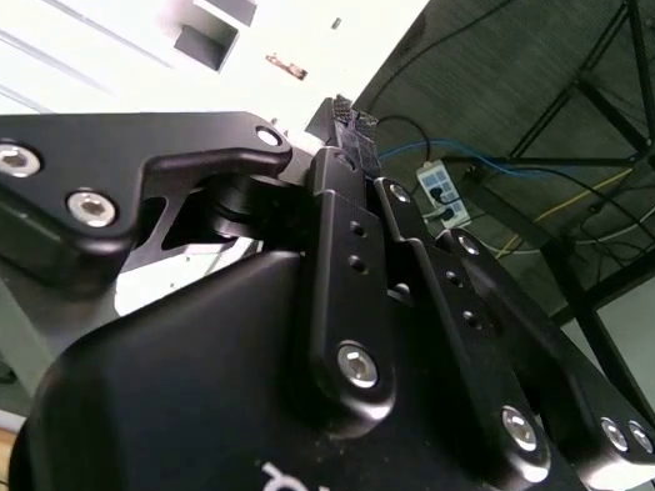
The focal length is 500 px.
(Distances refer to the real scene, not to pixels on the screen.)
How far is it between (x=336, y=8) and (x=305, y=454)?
29.6cm

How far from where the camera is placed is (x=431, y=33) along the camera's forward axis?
112.3 centimetres

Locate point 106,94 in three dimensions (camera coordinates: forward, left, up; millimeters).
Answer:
(306, 140, 96)

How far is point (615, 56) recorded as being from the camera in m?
1.145

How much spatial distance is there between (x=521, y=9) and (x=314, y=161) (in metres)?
1.164

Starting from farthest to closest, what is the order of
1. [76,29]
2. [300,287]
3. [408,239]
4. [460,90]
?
[460,90]
[76,29]
[408,239]
[300,287]

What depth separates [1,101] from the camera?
0.307 meters

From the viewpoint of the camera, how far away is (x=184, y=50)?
28.1 cm

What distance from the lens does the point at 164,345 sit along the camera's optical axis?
6.5cm

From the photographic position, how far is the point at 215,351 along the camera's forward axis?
0.227ft

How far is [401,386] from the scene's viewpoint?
83 mm

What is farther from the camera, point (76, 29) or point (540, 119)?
point (540, 119)

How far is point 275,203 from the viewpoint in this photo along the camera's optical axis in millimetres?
123

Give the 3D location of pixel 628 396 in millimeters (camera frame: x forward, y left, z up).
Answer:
(1058, -624, -315)

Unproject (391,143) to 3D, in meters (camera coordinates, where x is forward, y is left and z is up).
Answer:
(1.299, -0.166, 0.265)

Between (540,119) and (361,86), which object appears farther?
(540,119)

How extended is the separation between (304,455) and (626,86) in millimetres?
1388

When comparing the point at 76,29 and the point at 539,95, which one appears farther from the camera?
the point at 539,95

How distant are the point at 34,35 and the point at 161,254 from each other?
0.244m

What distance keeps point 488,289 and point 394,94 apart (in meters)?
1.162

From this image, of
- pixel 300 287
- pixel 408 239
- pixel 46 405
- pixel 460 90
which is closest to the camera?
pixel 46 405

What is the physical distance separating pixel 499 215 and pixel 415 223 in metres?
1.347

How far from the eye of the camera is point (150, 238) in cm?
10.7
